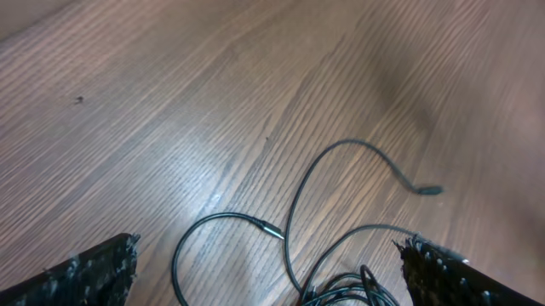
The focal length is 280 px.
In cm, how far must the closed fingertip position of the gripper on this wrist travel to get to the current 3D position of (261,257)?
21.7

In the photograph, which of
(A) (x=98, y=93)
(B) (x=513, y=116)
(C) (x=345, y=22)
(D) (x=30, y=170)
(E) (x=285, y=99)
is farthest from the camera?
(B) (x=513, y=116)

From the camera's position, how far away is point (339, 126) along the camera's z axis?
14.69 inches

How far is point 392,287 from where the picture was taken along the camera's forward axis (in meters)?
0.331

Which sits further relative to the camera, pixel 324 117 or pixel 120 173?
pixel 324 117

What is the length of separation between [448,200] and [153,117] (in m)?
0.407

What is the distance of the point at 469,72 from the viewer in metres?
0.486

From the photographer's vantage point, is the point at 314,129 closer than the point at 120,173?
No

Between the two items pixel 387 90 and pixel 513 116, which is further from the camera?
pixel 513 116

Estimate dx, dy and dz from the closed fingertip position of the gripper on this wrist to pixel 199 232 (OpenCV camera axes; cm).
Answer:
(-7.6, 4.8, 19.1)

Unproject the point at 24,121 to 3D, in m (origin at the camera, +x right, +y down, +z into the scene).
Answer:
(-0.244, -0.031, 0.268)

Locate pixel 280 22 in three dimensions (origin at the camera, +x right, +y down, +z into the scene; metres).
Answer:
(0.010, -0.187, 0.393)

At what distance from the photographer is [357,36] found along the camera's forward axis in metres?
0.429

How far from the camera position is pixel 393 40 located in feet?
1.481

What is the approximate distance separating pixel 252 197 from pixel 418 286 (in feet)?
0.777

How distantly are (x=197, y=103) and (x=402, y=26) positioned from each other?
0.374 meters

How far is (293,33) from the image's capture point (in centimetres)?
39.4

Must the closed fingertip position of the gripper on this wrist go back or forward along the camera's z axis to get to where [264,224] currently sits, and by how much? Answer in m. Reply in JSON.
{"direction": "forward", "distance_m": 0.210}

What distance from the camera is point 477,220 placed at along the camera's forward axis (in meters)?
0.398

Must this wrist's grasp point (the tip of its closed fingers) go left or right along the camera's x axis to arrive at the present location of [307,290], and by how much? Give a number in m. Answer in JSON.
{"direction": "right", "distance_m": 0.038}

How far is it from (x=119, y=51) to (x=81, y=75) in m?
0.049

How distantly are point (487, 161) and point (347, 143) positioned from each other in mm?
253

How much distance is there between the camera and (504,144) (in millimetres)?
460

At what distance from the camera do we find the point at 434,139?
1.370 ft

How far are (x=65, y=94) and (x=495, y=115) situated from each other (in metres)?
0.630

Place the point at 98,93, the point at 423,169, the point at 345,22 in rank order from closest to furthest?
the point at 98,93 → the point at 423,169 → the point at 345,22

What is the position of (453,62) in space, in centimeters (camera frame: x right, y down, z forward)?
(31.5, -16.0, 48.0)
